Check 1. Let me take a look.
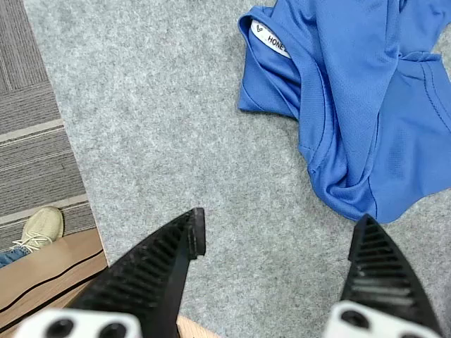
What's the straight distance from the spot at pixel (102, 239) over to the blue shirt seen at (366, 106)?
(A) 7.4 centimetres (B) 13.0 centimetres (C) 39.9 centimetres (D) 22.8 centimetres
D
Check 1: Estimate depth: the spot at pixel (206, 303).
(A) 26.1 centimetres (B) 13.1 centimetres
A
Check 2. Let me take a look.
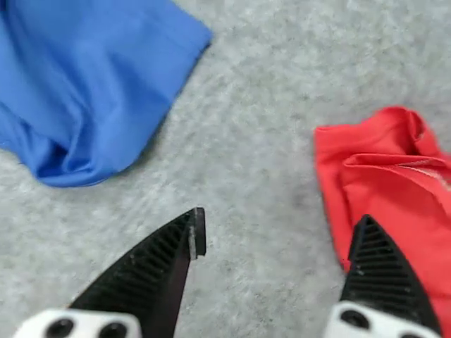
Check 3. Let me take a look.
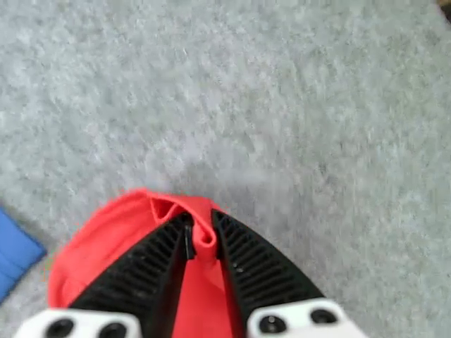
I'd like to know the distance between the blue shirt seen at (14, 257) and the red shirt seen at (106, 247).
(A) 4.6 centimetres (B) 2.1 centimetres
A
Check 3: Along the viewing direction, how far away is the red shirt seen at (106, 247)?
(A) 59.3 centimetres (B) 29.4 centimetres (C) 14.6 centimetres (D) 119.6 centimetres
C
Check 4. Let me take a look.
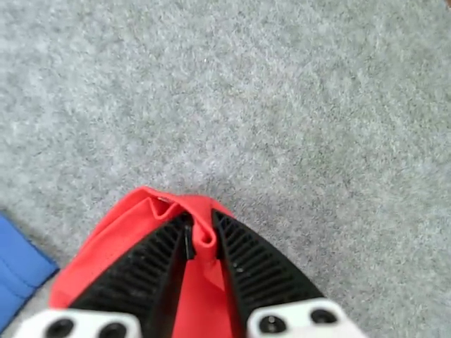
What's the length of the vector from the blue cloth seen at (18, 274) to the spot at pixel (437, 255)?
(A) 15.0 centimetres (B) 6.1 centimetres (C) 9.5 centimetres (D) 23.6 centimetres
D
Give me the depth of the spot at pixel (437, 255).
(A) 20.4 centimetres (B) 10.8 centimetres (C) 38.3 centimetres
A
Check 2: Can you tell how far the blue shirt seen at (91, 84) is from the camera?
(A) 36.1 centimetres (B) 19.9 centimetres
B
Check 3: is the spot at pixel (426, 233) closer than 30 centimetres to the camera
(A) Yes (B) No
A
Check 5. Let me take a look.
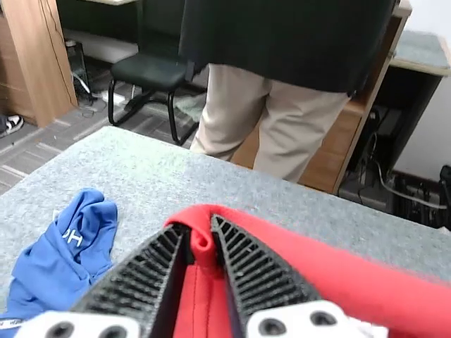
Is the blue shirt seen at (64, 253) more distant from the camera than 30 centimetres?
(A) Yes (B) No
A
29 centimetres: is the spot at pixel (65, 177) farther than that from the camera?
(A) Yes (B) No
A
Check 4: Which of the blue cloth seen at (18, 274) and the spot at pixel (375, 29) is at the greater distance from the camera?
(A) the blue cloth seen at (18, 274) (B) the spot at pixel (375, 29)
B
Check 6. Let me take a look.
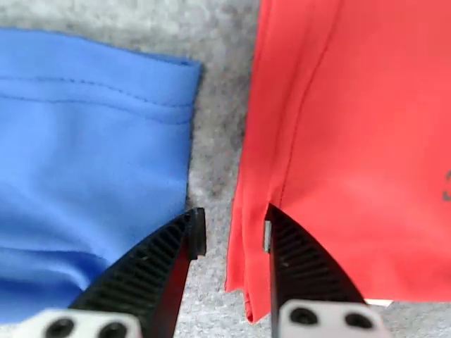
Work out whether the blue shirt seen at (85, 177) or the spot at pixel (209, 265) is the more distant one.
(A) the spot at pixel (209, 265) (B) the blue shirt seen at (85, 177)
A
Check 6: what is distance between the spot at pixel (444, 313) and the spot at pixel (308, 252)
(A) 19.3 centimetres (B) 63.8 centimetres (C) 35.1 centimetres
A
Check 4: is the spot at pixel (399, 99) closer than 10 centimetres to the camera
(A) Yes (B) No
B
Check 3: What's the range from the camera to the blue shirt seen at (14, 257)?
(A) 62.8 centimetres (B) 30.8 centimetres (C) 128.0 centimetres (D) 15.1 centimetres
D
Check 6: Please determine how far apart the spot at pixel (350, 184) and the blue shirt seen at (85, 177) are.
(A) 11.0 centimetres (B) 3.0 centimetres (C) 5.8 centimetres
A
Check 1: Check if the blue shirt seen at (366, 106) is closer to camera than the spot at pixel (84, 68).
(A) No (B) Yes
B
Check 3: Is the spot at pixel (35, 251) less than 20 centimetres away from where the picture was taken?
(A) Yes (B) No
A
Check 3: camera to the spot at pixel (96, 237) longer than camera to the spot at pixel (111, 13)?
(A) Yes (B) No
B
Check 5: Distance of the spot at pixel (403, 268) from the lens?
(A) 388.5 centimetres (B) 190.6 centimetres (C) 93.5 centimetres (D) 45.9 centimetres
D
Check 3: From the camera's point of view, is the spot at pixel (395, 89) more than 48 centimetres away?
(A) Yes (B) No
B
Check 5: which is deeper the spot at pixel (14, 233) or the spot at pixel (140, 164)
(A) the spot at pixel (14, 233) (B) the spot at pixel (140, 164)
B
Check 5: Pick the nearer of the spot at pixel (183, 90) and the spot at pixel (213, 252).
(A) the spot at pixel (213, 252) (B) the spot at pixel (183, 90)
A
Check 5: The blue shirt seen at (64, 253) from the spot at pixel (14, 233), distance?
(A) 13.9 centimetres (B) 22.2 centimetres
A
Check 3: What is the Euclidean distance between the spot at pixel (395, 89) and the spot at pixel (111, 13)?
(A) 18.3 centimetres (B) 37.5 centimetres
A
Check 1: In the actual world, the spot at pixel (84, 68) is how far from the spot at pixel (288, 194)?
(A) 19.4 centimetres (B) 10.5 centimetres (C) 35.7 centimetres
A
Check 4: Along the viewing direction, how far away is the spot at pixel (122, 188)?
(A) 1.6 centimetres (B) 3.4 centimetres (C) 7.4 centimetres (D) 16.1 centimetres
D
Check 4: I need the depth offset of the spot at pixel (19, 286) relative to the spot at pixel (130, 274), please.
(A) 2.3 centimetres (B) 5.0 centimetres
B
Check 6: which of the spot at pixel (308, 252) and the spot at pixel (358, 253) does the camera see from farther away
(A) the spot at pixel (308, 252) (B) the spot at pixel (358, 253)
B
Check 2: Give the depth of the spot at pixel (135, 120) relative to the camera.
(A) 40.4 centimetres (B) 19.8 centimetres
B
